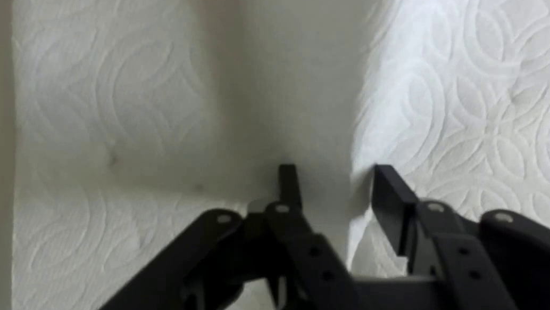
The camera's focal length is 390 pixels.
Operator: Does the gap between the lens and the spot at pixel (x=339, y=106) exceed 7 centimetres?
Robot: yes
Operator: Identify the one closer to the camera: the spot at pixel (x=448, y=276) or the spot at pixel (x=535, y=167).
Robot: spot at pixel (x=448, y=276)
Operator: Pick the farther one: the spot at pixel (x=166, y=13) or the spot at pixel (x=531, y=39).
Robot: spot at pixel (x=531, y=39)
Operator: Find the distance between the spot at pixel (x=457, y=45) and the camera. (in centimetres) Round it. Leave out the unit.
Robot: 17
